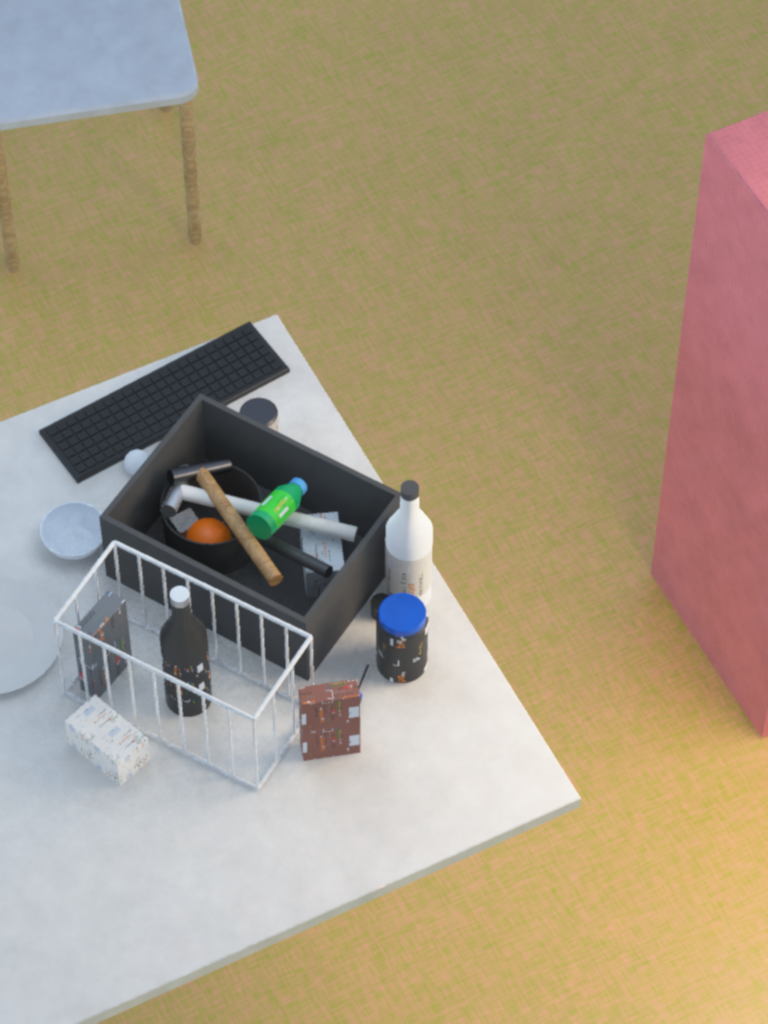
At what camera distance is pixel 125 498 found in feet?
17.033

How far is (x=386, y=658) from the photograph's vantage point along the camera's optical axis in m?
5.116

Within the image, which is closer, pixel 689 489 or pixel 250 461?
pixel 250 461

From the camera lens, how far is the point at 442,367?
20.874 feet

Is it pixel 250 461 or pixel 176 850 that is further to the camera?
pixel 250 461

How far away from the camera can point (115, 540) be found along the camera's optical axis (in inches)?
199.59

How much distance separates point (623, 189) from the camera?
6641 millimetres

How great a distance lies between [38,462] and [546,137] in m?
1.754

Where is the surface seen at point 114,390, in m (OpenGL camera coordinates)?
(-0.472, 0.213, -5.521)

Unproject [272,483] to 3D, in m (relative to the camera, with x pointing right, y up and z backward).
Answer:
(-0.190, 0.049, -5.369)

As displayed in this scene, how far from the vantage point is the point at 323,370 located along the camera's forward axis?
6357mm

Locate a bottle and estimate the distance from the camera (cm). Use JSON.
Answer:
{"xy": [409, 547], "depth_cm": 509.8}

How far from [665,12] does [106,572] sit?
2318 mm

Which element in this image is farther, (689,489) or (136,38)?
(136,38)

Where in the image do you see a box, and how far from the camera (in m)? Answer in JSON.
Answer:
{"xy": [329, 719], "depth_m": 4.992}

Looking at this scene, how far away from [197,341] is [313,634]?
1.443m

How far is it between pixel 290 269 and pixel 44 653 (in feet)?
5.108

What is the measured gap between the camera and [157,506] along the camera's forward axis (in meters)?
5.331

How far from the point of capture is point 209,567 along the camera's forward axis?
5267 millimetres
